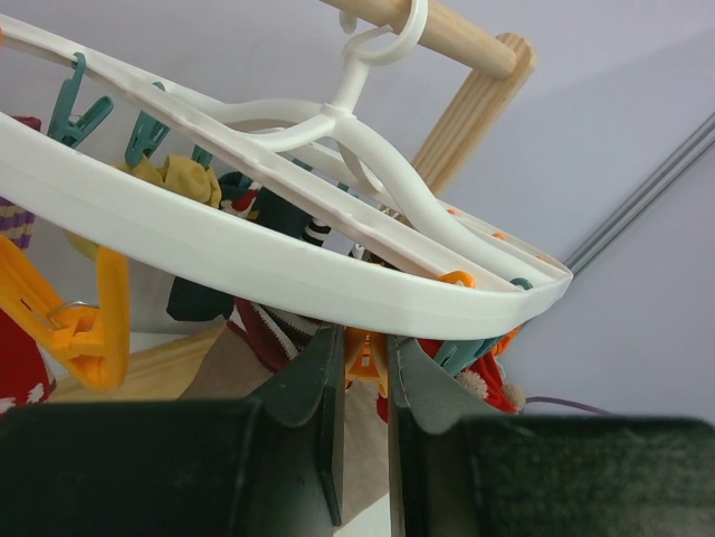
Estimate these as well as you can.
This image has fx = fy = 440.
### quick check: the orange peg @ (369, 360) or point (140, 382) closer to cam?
The orange peg @ (369, 360) is closer.

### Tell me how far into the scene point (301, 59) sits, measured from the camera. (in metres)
The camera is 0.468 metres from point (301, 59).

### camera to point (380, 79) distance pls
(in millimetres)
It's about 514 millimetres away.

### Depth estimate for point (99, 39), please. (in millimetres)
Point (99, 39) sits about 394 millimetres away.

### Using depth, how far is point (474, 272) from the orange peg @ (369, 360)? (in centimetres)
They're about 5.5 centimetres apart.

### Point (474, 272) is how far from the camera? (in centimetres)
The depth is 16.7 centimetres.

